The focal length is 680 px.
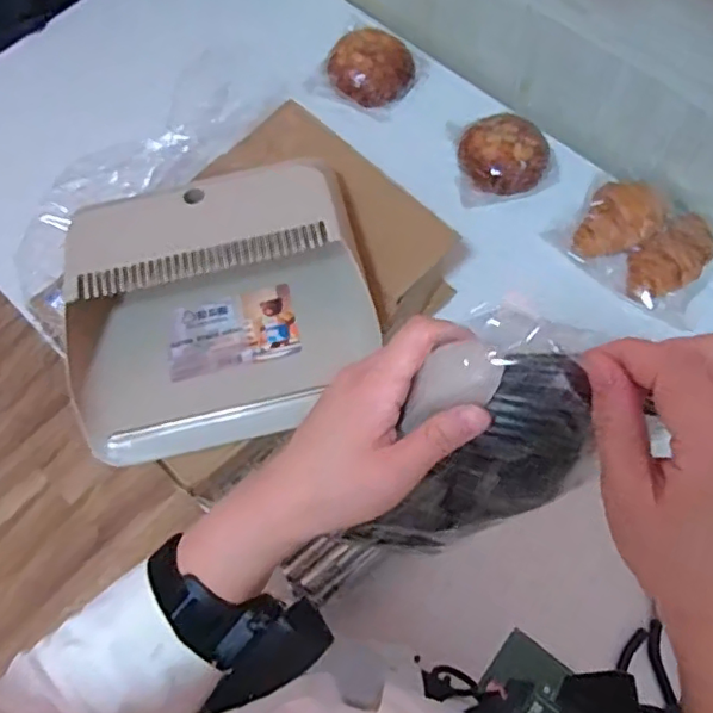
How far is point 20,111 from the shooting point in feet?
3.115

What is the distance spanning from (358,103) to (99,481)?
93.8cm

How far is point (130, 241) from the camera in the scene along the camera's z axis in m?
0.602

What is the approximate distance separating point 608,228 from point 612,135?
12.2cm

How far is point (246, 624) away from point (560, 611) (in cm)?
36.5

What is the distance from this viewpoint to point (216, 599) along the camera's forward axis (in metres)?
0.341

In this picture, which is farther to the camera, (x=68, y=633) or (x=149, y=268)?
(x=149, y=268)

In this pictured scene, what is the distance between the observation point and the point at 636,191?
723 mm

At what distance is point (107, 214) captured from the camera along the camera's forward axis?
1.961 feet

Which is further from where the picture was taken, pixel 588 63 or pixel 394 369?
pixel 588 63

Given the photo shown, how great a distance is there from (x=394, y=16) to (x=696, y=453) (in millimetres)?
847

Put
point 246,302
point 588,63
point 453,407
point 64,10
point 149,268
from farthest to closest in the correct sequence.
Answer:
point 64,10 → point 588,63 → point 246,302 → point 149,268 → point 453,407

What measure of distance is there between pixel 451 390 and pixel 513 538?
36.5 cm

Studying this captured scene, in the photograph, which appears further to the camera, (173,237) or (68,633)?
(173,237)

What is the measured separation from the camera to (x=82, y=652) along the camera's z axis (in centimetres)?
33.0

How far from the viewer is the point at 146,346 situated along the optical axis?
62.3 centimetres

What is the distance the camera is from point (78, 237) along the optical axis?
591 millimetres

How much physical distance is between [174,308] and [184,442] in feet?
0.414

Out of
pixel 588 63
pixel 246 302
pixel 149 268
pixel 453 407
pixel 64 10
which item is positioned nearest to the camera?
pixel 453 407

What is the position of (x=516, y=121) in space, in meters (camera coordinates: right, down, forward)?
(0.188, -0.276, 0.801)

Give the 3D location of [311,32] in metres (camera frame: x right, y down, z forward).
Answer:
(-0.066, -0.477, 1.005)

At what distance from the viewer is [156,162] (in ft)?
2.639

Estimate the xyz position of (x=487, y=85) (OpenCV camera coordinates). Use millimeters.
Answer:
(169, -350, 880)
